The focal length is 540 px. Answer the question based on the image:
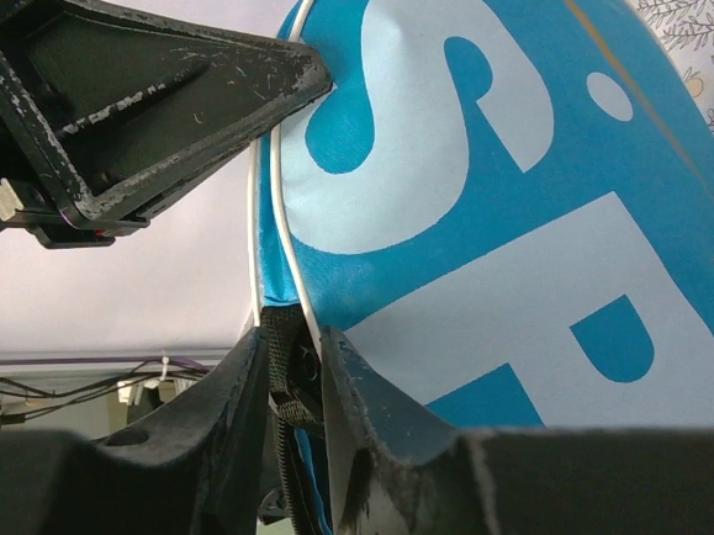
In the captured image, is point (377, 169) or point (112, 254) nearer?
point (377, 169)

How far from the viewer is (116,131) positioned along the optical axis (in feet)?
0.499

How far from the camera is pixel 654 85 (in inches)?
8.92

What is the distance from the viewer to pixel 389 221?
159 mm

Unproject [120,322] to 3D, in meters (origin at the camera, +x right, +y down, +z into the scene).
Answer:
(-0.303, 0.070, 0.651)

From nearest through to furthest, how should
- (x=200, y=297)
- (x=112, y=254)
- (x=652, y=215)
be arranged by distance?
(x=652, y=215) → (x=112, y=254) → (x=200, y=297)

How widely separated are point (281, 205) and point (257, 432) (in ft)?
0.238

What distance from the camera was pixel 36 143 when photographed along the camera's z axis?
0.137 metres

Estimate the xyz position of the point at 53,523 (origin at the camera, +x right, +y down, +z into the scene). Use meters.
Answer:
(-0.018, 0.015, 0.029)

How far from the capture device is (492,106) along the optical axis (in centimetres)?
17.9

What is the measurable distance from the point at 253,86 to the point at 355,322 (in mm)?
76

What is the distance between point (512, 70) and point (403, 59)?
0.042 meters

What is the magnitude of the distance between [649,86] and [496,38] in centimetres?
7.5

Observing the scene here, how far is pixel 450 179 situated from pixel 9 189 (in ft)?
0.400

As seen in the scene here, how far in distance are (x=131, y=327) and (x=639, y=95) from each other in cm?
62.0

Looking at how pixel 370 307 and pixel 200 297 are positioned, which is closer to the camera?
pixel 370 307

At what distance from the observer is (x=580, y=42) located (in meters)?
0.210

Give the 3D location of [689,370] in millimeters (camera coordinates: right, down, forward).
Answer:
(101, 32, 174)

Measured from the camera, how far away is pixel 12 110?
0.136m

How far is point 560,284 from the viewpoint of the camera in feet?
0.549

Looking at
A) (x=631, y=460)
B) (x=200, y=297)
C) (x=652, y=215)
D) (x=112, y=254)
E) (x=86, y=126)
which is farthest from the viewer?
(x=200, y=297)

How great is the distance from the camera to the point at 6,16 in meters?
0.140

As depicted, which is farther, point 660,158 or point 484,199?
point 660,158
